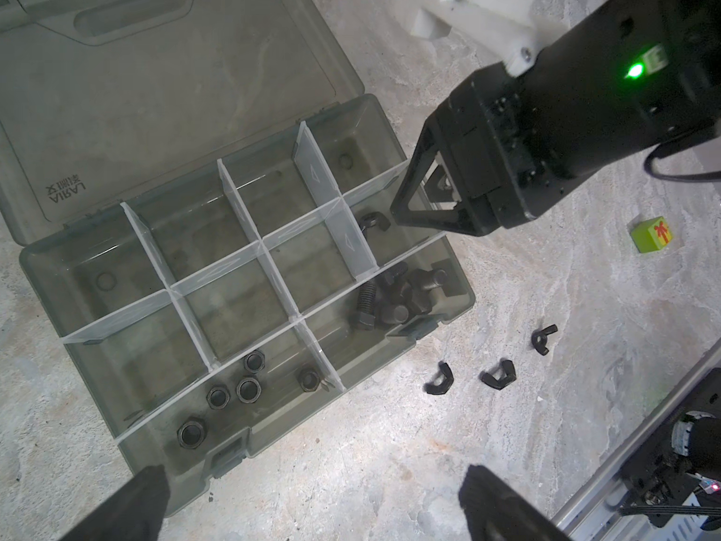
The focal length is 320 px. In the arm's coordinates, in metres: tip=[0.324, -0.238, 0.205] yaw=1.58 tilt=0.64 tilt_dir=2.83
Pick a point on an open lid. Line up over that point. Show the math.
Open lid: pixel (152, 107)
Where the gripper would land: (270, 386)
Gap right in the picture ≈ -0.107 m
Gap up in the picture ≈ 0.230 m
Picture right, in the arm's axes = (cos(yaw), sin(yaw)) = (cos(1.58), sin(1.58)) = (-0.009, 1.000)
Picture up, in the arm's axes = (-sin(yaw), cos(yaw)) = (-1.000, -0.009)
Move = gap right × picture right + gap up × picture up = -0.107 × (-0.009, 1.000) + 0.230 × (-1.000, -0.009) = (-0.229, -0.109) m
Goal = tip + move = (0.324, -0.238) + (-0.229, -0.109) = (0.095, -0.347) m
Distance to move = √((-0.229)² + (-0.109)²) = 0.254 m
Lined up already (within 0.02 m)? 0.254 ≥ 0.02, so no
